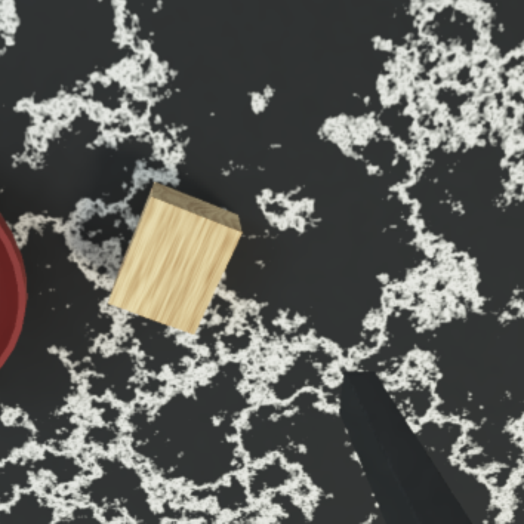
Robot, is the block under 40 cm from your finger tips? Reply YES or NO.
YES
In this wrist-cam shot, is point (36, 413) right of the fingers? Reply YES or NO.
NO
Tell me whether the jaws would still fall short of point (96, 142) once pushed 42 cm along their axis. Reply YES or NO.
NO
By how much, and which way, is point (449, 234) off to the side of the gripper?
For point (449, 234): 13.9 cm right.
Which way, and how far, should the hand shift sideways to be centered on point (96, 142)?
My estimate is 3.8 cm left.
